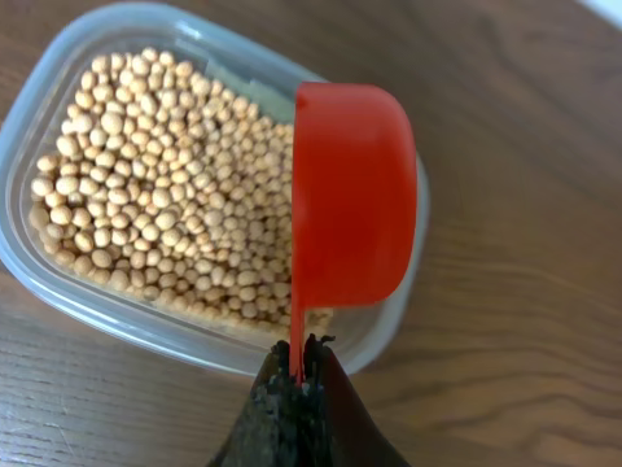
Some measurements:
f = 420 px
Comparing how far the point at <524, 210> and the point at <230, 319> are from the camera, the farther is the point at <524, 210>.
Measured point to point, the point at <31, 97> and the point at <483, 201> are 0.278 meters apart.
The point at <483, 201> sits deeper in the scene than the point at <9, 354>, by 0.120 meters.
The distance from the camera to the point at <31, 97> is 0.136 meters.
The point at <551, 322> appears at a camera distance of 0.322 meters.
